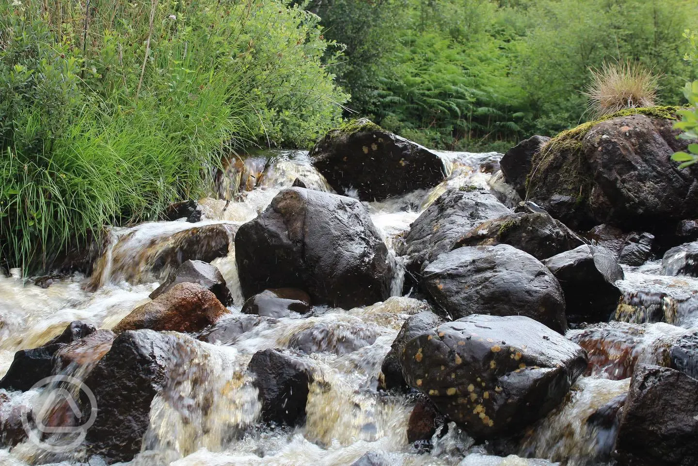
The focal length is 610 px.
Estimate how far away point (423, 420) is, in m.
3.23
